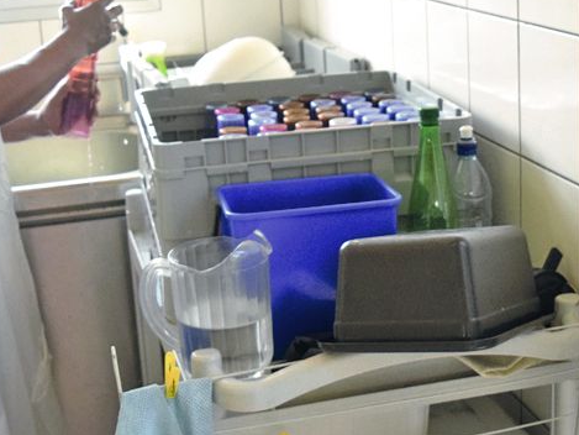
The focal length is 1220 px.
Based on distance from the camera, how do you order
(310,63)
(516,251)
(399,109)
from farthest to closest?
1. (310,63)
2. (399,109)
3. (516,251)

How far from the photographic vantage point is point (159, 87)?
6.53 ft

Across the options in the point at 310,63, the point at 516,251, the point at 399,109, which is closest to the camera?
the point at 516,251

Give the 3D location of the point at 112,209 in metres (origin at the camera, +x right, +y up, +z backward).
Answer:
(-0.30, 0.01, -2.09)

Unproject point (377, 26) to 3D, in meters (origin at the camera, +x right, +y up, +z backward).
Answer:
(0.16, 0.35, -2.24)

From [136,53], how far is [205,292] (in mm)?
1153

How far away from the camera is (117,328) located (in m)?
2.16

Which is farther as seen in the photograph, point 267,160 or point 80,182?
point 80,182

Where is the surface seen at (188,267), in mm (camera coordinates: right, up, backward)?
(-120, -60, -1476)

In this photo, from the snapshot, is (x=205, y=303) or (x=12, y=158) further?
(x=12, y=158)

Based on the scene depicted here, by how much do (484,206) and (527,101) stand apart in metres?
0.17

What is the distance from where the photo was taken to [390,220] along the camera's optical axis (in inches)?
59.6

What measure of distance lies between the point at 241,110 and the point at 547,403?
65 centimetres

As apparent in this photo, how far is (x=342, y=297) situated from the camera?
139 centimetres

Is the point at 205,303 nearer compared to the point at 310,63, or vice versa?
the point at 205,303

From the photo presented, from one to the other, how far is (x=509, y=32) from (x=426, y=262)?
0.43m

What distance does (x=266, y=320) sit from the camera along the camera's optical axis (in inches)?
56.3

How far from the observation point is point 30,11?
268 centimetres

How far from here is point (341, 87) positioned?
202 cm

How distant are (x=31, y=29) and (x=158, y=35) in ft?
0.92

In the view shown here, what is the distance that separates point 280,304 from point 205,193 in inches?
8.6

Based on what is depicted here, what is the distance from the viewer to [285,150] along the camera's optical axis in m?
1.64

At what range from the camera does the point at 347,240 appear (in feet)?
4.93
